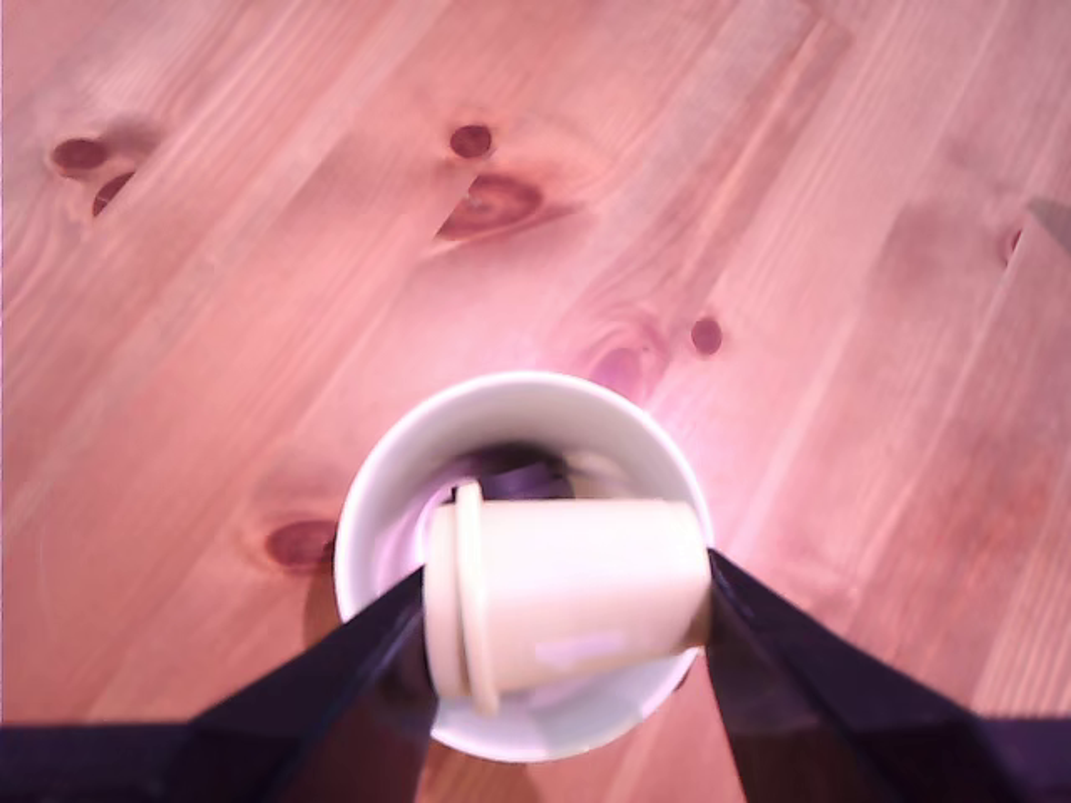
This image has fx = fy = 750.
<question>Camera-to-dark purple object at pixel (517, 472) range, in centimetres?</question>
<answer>approximately 21.5 cm</answer>
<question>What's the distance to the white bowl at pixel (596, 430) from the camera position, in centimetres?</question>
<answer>approximately 18.7 cm</answer>
